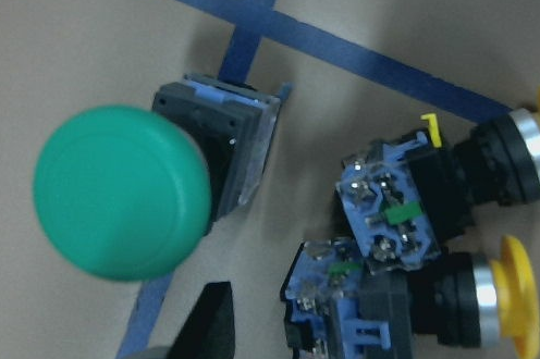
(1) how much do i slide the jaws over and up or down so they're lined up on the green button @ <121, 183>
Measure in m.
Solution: left: 0.057 m, then up: 0.049 m
